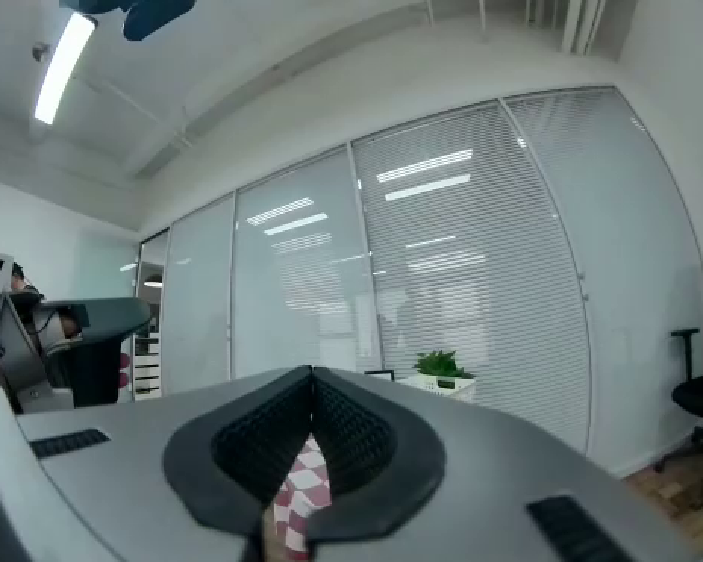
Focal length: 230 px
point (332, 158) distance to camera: 1.536 metres.
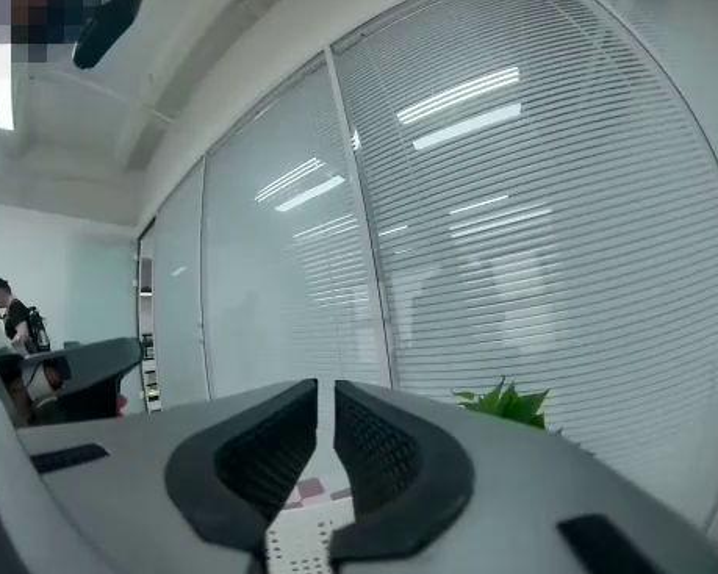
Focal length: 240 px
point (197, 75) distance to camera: 1.541 metres.
